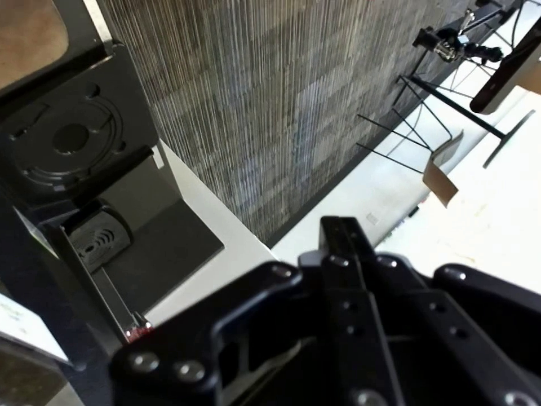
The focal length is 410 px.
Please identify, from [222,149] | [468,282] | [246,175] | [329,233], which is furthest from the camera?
[246,175]

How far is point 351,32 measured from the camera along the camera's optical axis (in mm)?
2568

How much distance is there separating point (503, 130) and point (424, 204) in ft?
3.077

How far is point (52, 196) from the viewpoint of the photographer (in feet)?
2.040

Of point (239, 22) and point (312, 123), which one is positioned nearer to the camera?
point (239, 22)

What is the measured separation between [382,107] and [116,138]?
3.423 m

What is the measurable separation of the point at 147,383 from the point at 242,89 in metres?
2.209

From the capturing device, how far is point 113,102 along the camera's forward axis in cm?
58.4

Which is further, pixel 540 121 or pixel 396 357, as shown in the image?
pixel 540 121

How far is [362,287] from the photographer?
11.0 centimetres

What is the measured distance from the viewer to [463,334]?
0.087 m

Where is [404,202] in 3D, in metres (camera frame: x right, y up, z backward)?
(1.358, 0.003, -4.204)

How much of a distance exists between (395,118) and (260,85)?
89.26 inches

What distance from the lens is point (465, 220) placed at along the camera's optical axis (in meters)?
3.325

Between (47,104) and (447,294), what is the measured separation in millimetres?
544

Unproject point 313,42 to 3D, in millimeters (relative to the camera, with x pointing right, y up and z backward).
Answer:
(242, 913, -2354)

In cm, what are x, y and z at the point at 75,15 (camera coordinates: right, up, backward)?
(-22.5, 21.6, -47.5)

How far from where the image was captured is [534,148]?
310.5 cm

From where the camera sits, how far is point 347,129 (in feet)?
11.550

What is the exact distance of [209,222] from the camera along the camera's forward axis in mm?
841

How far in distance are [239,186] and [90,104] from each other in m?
2.304

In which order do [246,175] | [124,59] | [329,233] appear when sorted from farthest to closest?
[246,175] → [124,59] → [329,233]

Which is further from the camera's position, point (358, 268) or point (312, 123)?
point (312, 123)
